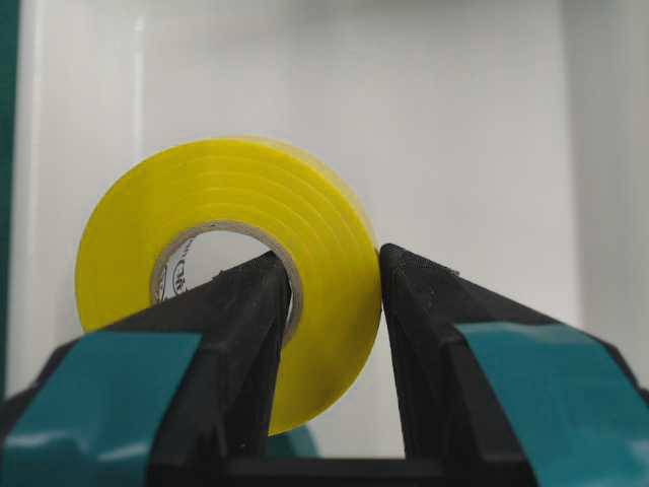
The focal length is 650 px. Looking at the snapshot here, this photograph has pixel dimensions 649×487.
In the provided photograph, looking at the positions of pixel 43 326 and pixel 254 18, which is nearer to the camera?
pixel 43 326

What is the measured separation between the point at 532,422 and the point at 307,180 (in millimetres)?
86

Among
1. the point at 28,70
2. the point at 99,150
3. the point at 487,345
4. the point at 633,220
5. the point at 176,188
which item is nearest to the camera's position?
the point at 487,345

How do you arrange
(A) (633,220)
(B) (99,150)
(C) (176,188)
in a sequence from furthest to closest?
(B) (99,150) > (A) (633,220) > (C) (176,188)

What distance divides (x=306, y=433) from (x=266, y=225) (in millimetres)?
103

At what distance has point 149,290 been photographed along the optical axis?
148mm

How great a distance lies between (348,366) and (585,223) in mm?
100

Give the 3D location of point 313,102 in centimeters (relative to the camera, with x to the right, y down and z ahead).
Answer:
(0.0, -4.9, 23.2)

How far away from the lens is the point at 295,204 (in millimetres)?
143

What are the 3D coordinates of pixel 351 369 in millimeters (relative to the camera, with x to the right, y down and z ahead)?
(9, 31, 150)

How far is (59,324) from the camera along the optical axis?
216 mm

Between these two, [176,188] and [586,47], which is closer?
[176,188]

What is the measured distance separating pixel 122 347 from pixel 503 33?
181 millimetres

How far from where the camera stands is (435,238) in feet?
0.706

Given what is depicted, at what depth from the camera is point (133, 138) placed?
0.251 metres

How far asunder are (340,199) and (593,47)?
0.119 metres

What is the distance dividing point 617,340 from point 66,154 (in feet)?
0.628

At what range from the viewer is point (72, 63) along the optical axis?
23.1 centimetres

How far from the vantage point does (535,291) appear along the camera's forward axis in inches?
8.06

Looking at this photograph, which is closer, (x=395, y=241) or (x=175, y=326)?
(x=175, y=326)

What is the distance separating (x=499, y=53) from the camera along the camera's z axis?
0.707ft

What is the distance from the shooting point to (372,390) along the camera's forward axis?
8.51 inches

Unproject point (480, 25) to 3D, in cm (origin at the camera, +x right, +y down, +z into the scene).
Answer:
(5.6, -7.2, 21.8)
